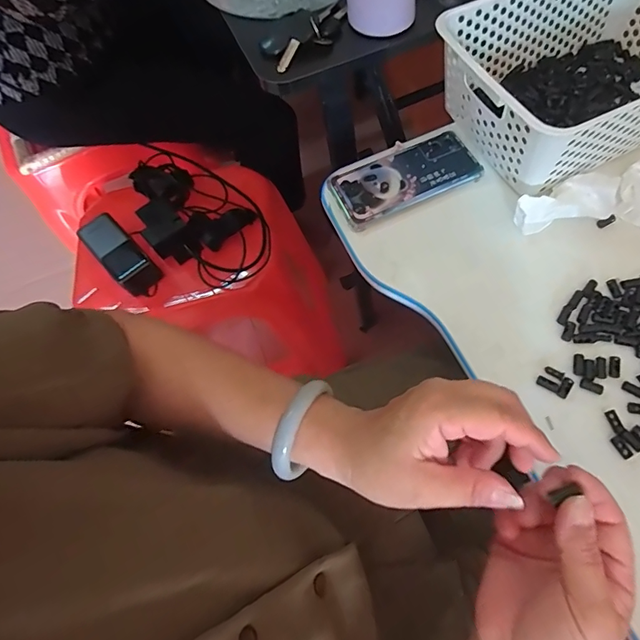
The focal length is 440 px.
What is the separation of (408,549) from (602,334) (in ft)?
0.90

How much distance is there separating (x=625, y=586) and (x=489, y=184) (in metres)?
0.37

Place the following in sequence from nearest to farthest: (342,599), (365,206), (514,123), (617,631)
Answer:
(617,631), (342,599), (514,123), (365,206)

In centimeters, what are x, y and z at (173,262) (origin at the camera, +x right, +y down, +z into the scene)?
(-22.2, -9.6, 72.5)

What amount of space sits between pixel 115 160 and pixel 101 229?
233 mm

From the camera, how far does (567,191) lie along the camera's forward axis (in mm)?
427

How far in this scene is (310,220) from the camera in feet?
3.63

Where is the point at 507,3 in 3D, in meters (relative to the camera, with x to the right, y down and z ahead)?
(0.215, -0.364, 0.447)

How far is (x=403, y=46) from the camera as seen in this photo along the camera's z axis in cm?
45.5

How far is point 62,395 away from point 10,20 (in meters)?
0.65

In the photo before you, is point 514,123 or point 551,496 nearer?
point 551,496

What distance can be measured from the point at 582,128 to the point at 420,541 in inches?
16.50

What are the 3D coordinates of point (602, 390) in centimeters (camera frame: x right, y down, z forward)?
(24.7, 6.0, 36.5)

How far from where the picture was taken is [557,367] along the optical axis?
38.1 cm

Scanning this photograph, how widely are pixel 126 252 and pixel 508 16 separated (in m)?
0.62

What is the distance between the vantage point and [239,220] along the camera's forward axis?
0.72m

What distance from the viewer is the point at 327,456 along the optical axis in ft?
0.97

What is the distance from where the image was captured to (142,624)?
0.24 meters

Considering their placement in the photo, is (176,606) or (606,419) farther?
(606,419)

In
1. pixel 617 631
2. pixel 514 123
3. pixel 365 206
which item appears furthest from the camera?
pixel 365 206

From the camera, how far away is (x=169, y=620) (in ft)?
0.80

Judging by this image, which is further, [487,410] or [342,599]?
[342,599]
